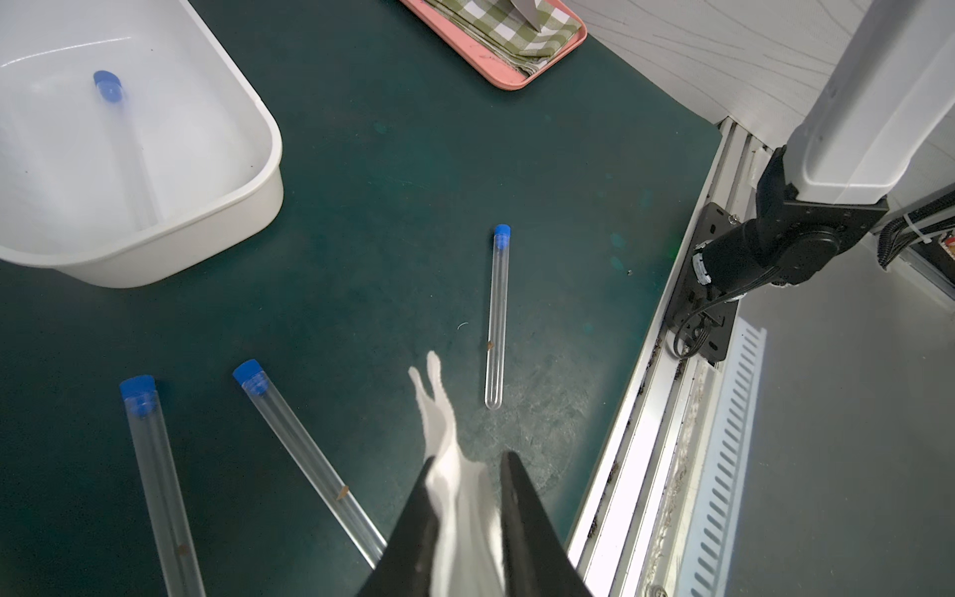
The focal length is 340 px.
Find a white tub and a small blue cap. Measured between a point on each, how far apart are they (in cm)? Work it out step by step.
White tub: pixel (200, 121), depth: about 29.3 cm
Small blue cap: pixel (137, 390), depth: about 20.9 cm
Offset in the image plane: about 19.9 cm
Depth offset = 29.3 - 20.9 = 8.4 cm
Total distance = sqrt(offset in the image plane^2 + depth offset^2) = sqrt(19.9^2 + 8.4^2) = 21.6 cm
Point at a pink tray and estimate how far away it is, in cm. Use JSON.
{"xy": [505, 77], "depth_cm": 41.4}
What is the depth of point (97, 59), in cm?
28.6
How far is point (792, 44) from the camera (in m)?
0.450
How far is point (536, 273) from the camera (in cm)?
33.3
